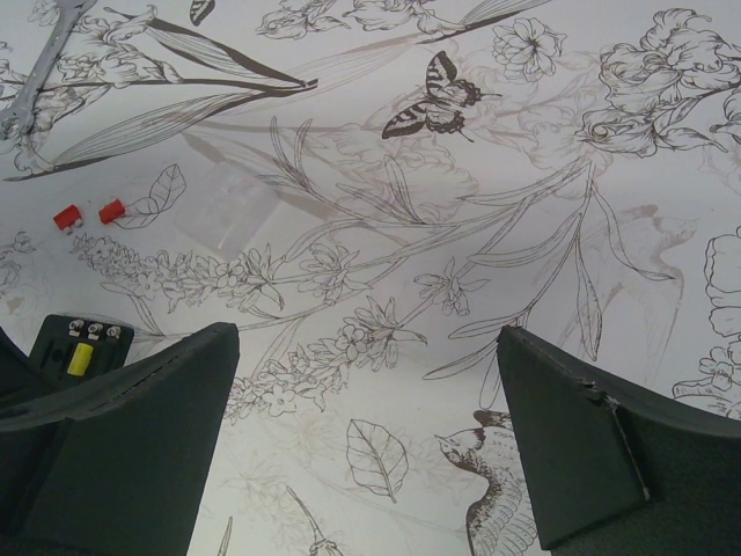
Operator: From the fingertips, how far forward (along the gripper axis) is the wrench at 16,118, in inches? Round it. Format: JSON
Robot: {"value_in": 11}
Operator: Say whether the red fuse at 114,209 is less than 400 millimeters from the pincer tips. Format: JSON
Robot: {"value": true}
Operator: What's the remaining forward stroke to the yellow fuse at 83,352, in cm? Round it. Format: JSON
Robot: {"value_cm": 6}
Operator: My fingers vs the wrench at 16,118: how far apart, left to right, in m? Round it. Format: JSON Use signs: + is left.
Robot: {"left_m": 0.31}
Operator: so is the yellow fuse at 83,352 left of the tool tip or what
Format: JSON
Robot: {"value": true}
